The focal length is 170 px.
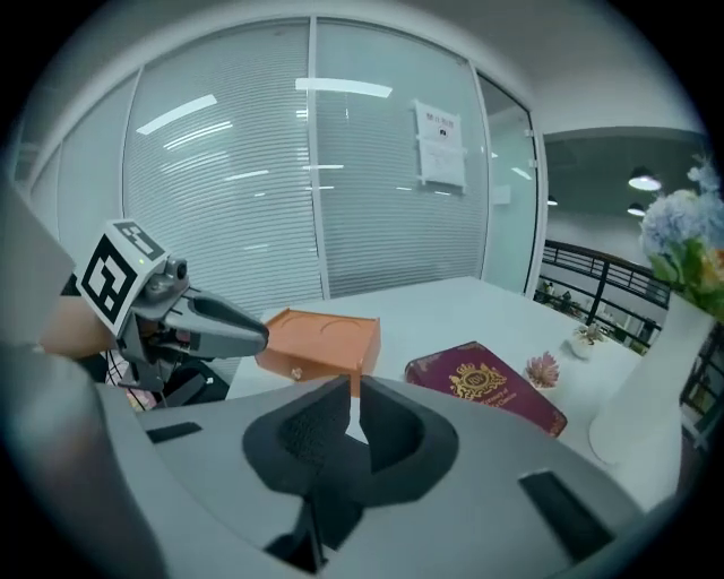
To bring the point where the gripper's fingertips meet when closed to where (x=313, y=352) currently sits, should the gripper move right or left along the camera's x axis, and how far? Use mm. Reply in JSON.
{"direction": "left", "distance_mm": 71}

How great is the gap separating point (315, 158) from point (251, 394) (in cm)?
83.6

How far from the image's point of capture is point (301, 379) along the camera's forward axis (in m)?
0.286

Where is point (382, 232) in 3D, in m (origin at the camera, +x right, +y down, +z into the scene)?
(0.118, -0.292, 0.823)

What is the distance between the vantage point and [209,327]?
120mm

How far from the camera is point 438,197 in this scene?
2.723 feet

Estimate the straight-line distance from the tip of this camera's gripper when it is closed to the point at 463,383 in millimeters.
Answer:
209

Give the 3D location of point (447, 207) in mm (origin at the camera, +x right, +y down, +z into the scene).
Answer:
(510, -482, 864)

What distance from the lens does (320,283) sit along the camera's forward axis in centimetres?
80.8

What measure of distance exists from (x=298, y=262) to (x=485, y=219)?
1.214 metres

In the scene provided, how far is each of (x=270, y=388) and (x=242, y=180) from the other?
2.589 feet

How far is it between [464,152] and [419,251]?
0.694 metres

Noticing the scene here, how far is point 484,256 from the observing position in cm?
103.4

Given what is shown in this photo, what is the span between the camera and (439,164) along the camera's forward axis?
2.457 ft

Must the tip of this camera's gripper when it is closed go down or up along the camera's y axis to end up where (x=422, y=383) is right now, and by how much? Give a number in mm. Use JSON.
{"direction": "down", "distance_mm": 86}

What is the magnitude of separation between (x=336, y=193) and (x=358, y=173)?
0.467 feet

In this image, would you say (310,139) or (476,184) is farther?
(476,184)

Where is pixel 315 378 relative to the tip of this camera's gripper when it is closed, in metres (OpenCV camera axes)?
(-0.070, 0.099, 0.164)

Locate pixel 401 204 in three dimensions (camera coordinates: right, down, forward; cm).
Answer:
(21.1, -43.9, 79.7)

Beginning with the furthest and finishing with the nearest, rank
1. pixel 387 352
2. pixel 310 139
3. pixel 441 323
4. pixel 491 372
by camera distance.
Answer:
pixel 310 139
pixel 441 323
pixel 387 352
pixel 491 372

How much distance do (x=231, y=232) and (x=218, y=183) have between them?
0.745 ft

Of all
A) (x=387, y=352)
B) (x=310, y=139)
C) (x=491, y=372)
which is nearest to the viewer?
(x=491, y=372)

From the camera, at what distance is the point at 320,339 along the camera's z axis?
1.010 ft

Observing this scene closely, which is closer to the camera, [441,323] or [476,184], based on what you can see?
[441,323]

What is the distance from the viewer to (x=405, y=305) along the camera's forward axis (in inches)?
22.20

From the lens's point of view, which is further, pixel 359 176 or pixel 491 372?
pixel 359 176

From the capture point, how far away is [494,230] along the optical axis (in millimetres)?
1098
